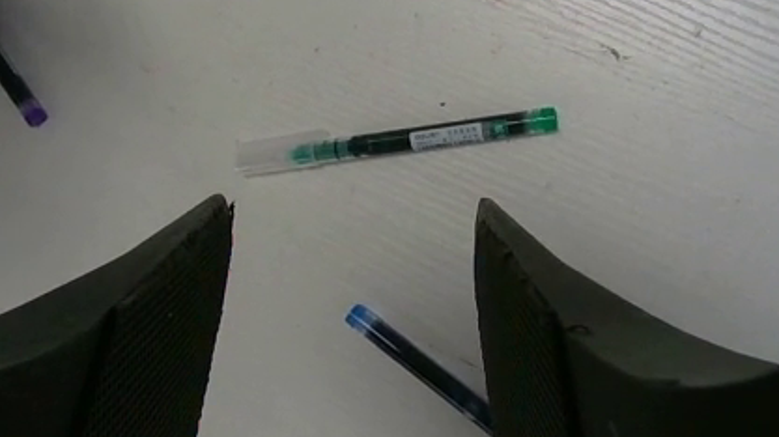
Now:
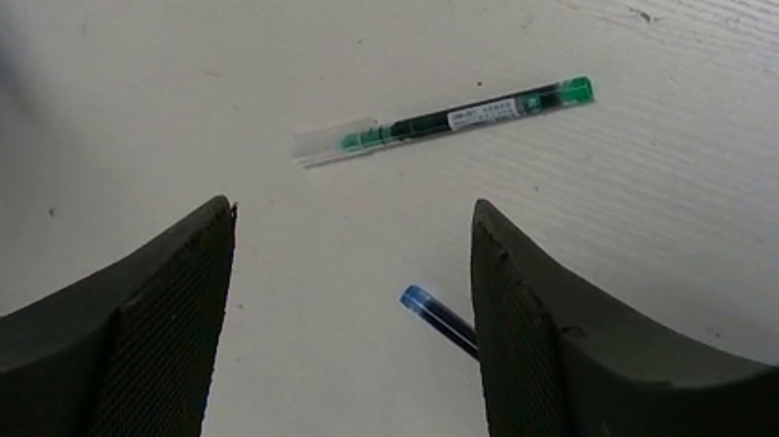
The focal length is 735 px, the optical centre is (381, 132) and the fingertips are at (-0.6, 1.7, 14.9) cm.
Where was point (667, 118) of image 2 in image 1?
[629, 154]
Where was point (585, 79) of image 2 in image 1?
[552, 110]
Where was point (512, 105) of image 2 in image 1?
[478, 130]
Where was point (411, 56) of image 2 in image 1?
[372, 70]
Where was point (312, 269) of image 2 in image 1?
[249, 284]
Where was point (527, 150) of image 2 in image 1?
[486, 175]
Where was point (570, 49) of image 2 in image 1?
[538, 78]
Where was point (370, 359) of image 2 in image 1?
[307, 378]
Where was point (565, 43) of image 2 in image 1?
[533, 72]
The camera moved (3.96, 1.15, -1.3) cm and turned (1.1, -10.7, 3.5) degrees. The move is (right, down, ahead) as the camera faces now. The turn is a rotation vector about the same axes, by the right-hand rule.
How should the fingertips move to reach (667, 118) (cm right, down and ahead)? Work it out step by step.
Same point in image 1: (629, 154)
Lens distortion: small
Corrected for the turn = (629, 154) rotated by (-1.1, 10.7, -3.5) degrees = (796, 150)
Disparity in x = 796 − 667 = 129 px
Pixels from centre = 796 − 381 = 415 px
Depth = (focal length × move right − pixels from centre × move ahead) ÷ disparity = (735 × 3.96 − 415 × (-1.3)) ÷ 129 = (2910.6 − (-539.5)) ÷ 129 = 3450.1 ÷ 129 = 26.7 cm
Right of the camera = (x − centre x) × depth ÷ focal length = (667 − 381) × 26.7 ÷ 735 = 10.4 cm
Down from the camera = (y − centre y) × depth ÷ focal length = (118 − 132) × 26.7 ÷ 735 = -0.5 cm
Offset = (right, down, depth) − fingertips = (10.4, -0.5, 26.7) − (-0.6, 1.7, 14.9) = (11.0, -2.2, 11.8) cm
Is that point where the fingertips would close? no
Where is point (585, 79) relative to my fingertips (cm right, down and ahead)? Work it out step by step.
Same point in image 1: (552, 110)
Lens distortion: small
Corrected for the turn = (552, 110) rotated by (-1.1, 10.7, -3.5) degrees = (704, 108)
Disparity in x = 704 − 585 = 119 px
Pixels from centre = 704 − 381 = 323 px
Depth = (focal length × move right − pixels from centre × move ahead) ÷ disparity = (735 × 3.96 − 323 × (-1.3)) ÷ 119 = (2910.6 − (-419.9)) ÷ 119 = 3330.5 ÷ 119 = 28.0 cm
Right of the camera = (x − centre x) × depth ÷ focal length = (585 − 381) × 28.0 ÷ 735 = 7.8 cm
Down from the camera = (y − centre y) × depth ÷ focal length = (79 − 132) × 28.0 ÷ 735 = -2.0 cm
Offset = (right, down, depth) − fingertips = (7.8, -2.0, 28.0) − (-0.6, 1.7, 14.9) = (8.4, -3.7, 13.1) cm
Is that point where the fingertips would close? no
